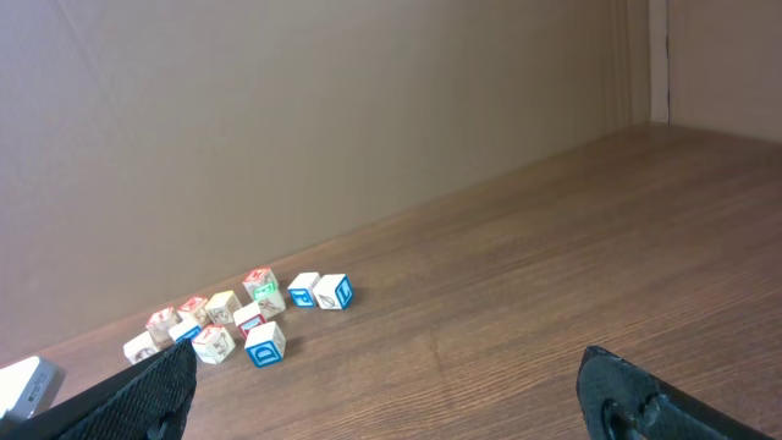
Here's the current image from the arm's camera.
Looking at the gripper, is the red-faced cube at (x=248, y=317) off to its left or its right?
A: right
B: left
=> B
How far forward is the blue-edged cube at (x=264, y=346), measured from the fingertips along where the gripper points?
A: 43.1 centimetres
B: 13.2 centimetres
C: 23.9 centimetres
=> C
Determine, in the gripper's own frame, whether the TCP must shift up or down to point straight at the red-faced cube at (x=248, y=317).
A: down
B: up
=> A
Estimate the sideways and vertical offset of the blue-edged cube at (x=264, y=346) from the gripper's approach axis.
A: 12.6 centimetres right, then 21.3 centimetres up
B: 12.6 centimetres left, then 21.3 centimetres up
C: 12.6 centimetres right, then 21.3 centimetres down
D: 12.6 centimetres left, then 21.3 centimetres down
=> D
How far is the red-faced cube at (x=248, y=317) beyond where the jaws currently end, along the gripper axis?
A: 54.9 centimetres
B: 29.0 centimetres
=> B
